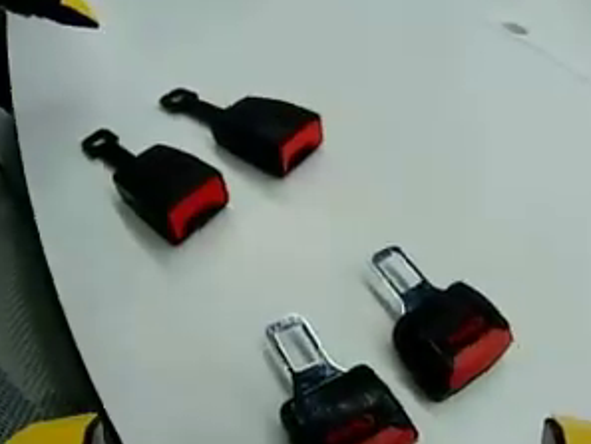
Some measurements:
Q1. Looking at this photo, what's the depth of the surface at [203, 194], in mm? A rough figure will do.
A1. 262

Q2. Judging from the image, how far is the surface at [424, 22] from the surface at [327, 170], in mm? A rough figure will do.
A2. 335

Q3. Which is the more faraway one, the surface at [580, 18] or the surface at [215, 277]?
A3. surface at [580, 18]

Q4. what's the real distance the surface at [215, 277] to the surface at [580, 18]
Report lengths in mm. A rough figure will do.
A4. 777

Q5. which of the surface at [512, 124] and the surface at [424, 22] does the camera see from farther away
A5. surface at [424, 22]

